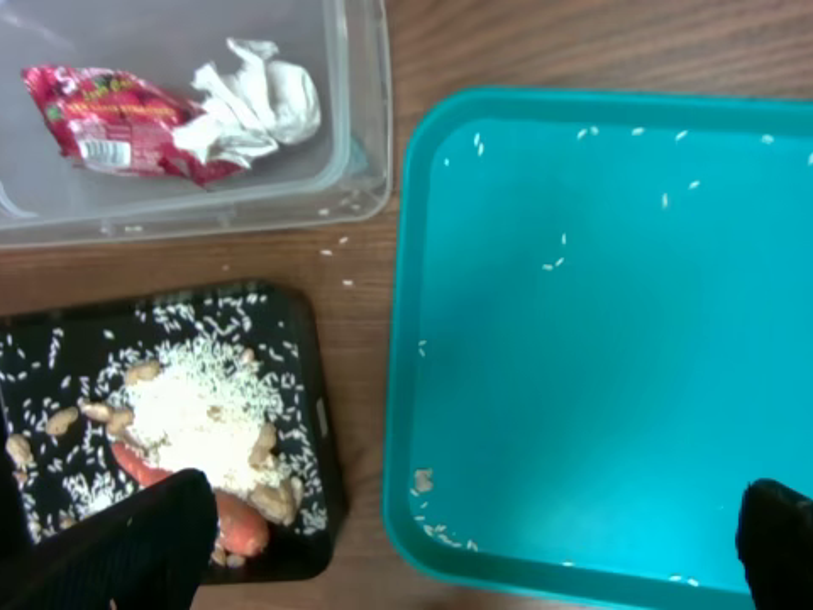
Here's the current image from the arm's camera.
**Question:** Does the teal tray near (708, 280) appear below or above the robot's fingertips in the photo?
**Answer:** Above

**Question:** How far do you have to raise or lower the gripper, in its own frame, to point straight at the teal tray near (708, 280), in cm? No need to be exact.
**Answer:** Down: 5 cm

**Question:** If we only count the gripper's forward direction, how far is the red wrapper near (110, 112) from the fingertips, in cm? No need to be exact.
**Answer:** 28 cm

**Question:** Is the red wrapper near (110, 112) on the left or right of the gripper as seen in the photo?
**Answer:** Left

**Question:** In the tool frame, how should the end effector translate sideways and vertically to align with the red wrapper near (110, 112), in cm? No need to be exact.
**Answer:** Left: 23 cm, up: 3 cm

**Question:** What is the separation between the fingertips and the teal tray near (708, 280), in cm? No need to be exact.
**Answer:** 26 cm

